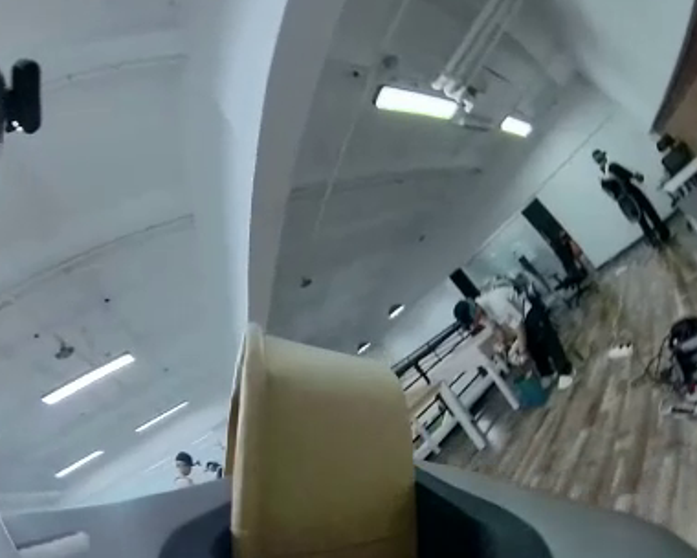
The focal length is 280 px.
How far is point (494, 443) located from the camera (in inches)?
77.93

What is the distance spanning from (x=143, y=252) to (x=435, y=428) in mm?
3871

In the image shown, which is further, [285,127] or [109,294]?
[109,294]

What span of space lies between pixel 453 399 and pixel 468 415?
236 millimetres

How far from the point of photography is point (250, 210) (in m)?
1.425

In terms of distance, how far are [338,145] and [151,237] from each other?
87.82 inches

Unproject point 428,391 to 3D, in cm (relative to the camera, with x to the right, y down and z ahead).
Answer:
(68.2, 94.3, 216.2)

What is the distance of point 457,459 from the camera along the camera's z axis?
2.137 m

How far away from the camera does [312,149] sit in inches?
116.17

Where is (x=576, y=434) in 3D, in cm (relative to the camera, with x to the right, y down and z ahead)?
(149.9, 94.5, 130.1)

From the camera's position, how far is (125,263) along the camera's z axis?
2.578 metres

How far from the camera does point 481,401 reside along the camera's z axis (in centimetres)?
319.7

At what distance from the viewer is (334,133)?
2.927 meters

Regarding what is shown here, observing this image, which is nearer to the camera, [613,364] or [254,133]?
[254,133]

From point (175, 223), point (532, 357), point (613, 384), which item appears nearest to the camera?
point (613, 384)

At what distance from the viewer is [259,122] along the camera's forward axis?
3.484 ft

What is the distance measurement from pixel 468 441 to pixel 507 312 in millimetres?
1360
